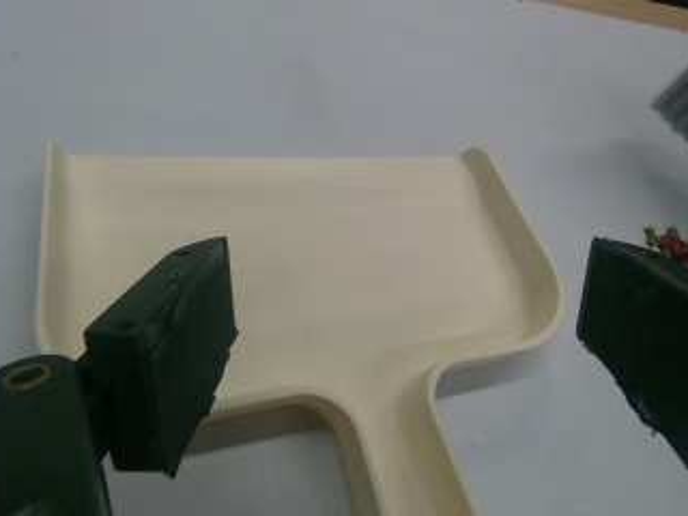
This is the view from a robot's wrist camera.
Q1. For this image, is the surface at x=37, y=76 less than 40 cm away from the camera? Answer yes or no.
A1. Yes.

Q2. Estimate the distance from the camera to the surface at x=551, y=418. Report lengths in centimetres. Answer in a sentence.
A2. The camera is separated from the surface at x=551, y=418 by 16.4 cm.

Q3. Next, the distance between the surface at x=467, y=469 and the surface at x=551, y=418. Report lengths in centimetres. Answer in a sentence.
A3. In the real scene, the surface at x=467, y=469 and the surface at x=551, y=418 are separated by 4.1 cm, point to point.

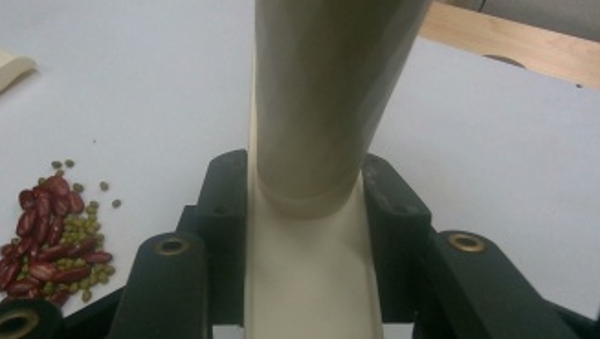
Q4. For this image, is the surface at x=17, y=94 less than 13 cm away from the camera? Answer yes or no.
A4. No.

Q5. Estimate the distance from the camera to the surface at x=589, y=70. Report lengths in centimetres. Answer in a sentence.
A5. The camera is separated from the surface at x=589, y=70 by 33.2 cm.

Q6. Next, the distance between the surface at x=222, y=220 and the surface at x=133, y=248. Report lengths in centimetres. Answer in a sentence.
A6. In the real scene, the surface at x=222, y=220 and the surface at x=133, y=248 are separated by 13.4 cm, point to point.

